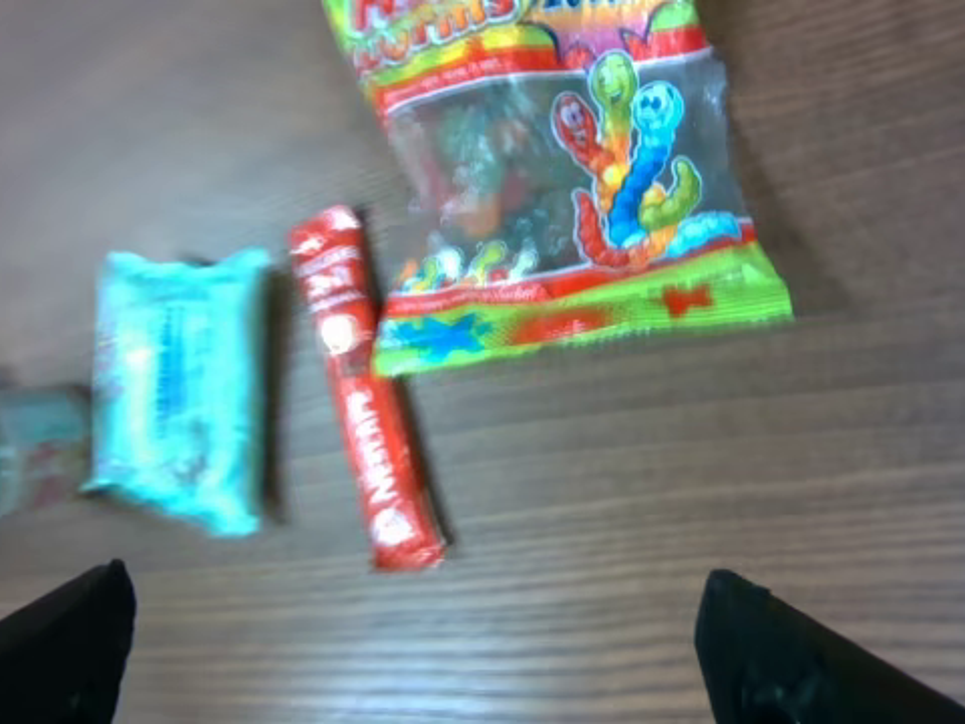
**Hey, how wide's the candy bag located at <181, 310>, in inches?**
About 2.9 inches, judging by the image.

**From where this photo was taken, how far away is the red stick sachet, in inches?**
Its depth is about 10.8 inches.

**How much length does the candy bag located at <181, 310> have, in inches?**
Probably 4.4 inches.

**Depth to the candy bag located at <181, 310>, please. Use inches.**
The candy bag located at <181, 310> sits about 11.0 inches away.

